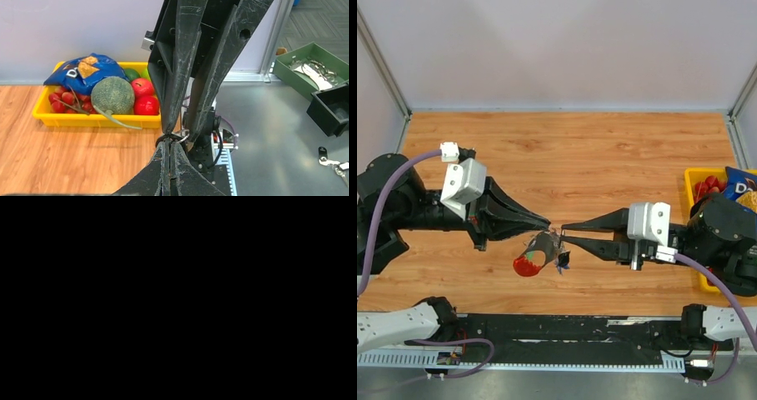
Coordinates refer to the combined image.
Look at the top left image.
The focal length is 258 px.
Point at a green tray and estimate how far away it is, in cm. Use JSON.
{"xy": [319, 70], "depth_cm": 90.9}
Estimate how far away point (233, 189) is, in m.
0.626
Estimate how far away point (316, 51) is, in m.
0.924
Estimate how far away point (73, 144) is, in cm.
72.0
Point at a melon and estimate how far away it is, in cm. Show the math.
Position in the image: (113, 94)
Endpoints: (90, 95), (134, 95)
Size in the image = 134 - 90 = 44 px
Physical size ≈ 11.7 cm
Depth = focal length · physical size / size in the image = 258 · 11.7 / 44 = 68.6 cm
